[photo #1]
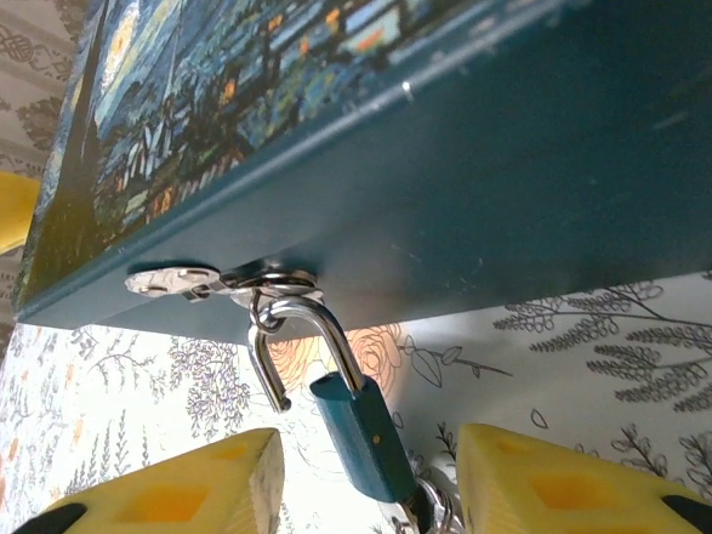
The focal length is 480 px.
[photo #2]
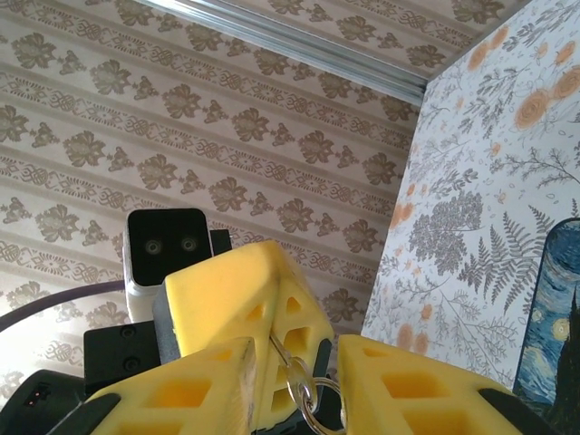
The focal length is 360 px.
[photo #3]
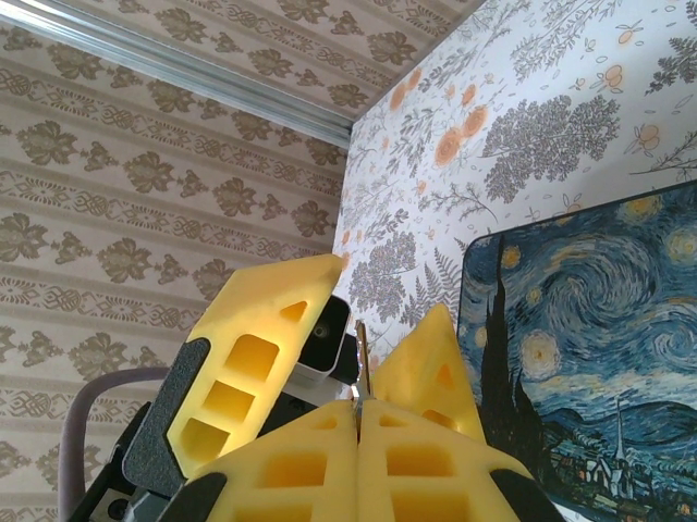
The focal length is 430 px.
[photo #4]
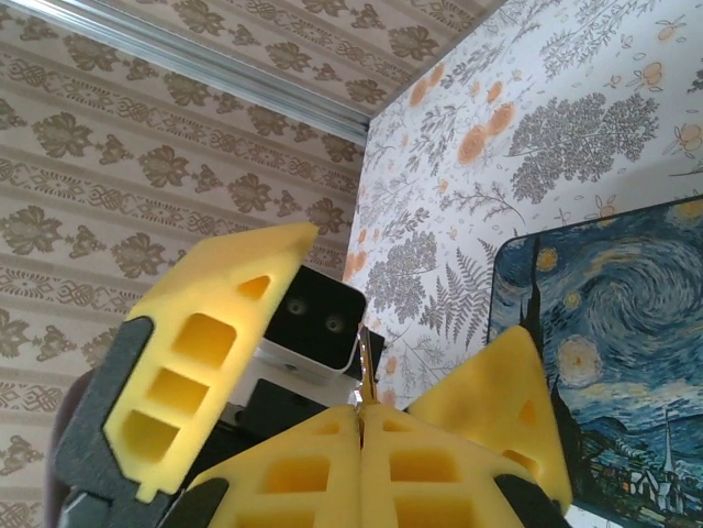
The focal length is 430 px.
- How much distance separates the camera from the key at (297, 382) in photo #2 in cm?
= 10.8
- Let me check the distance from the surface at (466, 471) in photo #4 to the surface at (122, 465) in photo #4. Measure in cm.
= 7.0
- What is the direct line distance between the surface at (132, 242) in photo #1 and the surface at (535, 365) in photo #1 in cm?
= 8.0
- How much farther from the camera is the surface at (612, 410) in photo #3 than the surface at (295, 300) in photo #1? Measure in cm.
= 7.2
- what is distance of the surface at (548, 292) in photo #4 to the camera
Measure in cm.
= 21.8
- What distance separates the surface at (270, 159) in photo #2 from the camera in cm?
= 68.8
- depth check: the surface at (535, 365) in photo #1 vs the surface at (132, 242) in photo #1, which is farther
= surface at (535, 365) in photo #1
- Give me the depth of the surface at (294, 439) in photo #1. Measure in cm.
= 14.8
